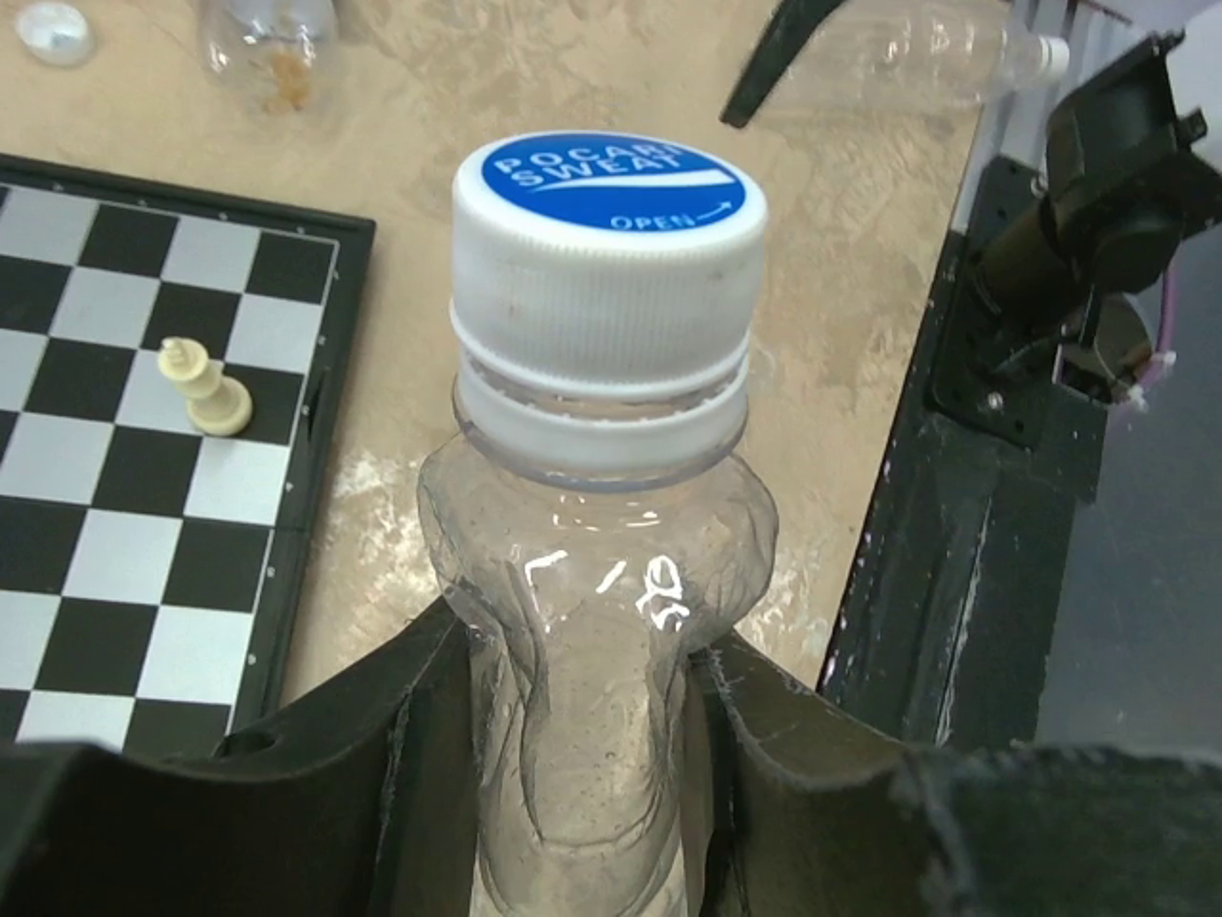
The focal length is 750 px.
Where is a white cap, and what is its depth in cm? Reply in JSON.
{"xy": [608, 249], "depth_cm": 6.0}
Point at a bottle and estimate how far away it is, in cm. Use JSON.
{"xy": [596, 520], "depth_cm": 8.1}
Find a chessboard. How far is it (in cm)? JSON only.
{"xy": [155, 535], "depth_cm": 30.1}
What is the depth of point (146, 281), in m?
0.333
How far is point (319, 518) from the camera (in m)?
0.336
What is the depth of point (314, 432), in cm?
32.9
